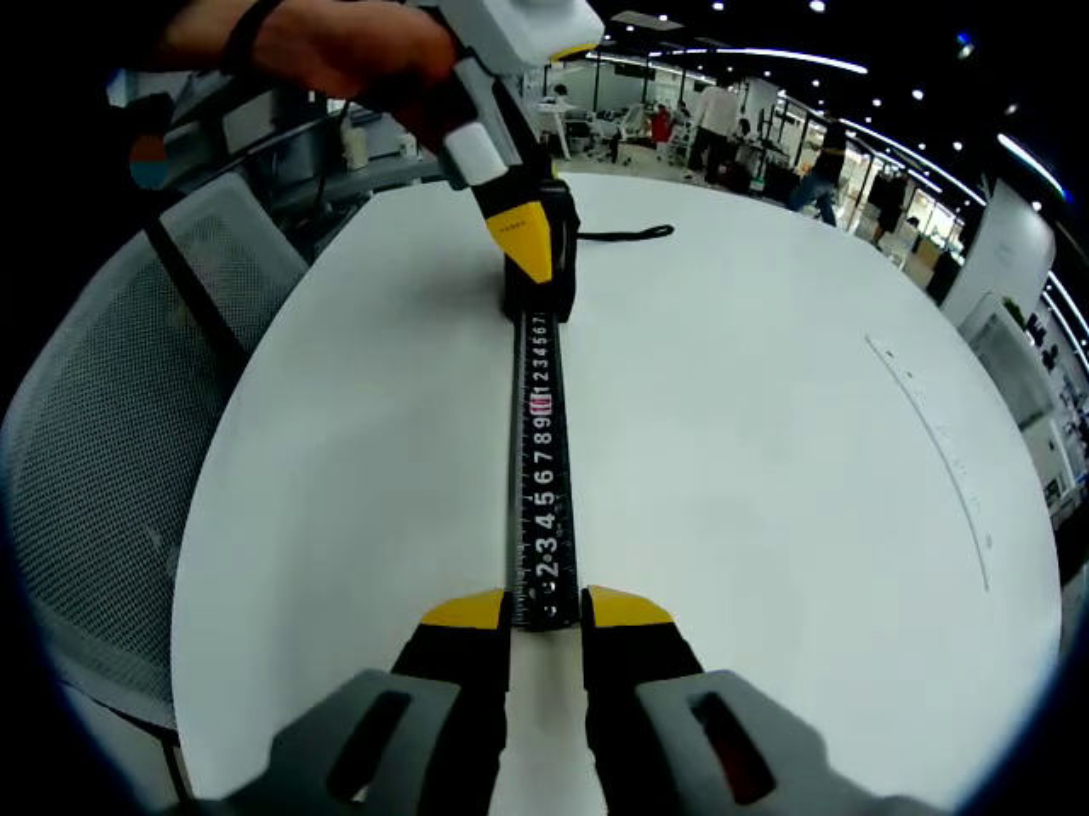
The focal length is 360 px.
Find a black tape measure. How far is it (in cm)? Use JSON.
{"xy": [547, 573], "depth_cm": 11.9}
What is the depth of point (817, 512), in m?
0.151
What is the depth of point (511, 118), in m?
0.147
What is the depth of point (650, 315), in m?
0.241
